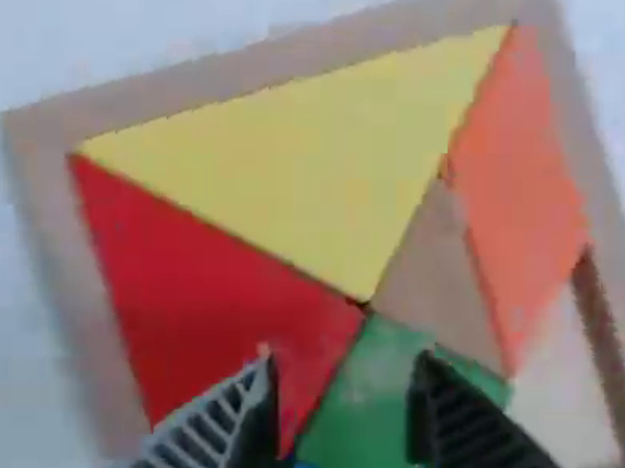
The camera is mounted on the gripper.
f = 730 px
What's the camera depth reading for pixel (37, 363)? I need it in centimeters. 14.9 cm
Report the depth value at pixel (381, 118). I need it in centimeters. 14.4 cm
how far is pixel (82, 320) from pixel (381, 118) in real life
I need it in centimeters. 7.1 cm
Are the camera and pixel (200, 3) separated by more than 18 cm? no
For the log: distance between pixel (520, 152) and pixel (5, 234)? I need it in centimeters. 10.6 cm
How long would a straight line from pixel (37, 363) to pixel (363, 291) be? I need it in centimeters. 6.9 cm
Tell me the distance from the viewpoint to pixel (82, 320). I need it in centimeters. 14.3 cm
